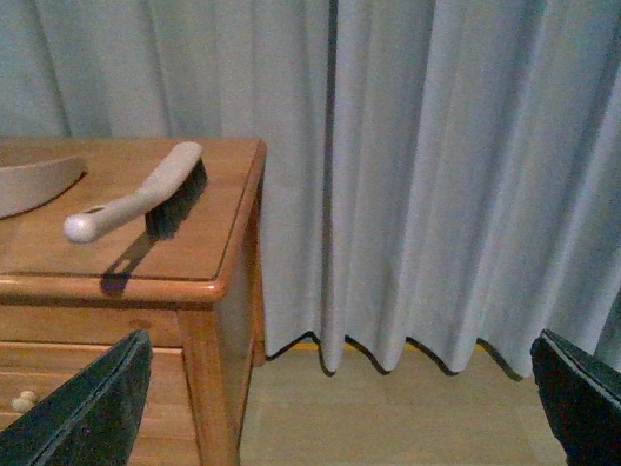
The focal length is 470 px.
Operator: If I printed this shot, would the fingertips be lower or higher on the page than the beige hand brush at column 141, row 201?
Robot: lower
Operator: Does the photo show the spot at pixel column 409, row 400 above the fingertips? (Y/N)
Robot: N
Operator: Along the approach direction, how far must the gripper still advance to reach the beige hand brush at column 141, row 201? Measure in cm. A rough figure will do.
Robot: 33 centimeters
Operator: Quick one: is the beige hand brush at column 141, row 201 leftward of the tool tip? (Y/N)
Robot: Y
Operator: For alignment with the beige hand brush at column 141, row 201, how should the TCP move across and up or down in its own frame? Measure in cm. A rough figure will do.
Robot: 16 centimeters to the left, 12 centimeters down
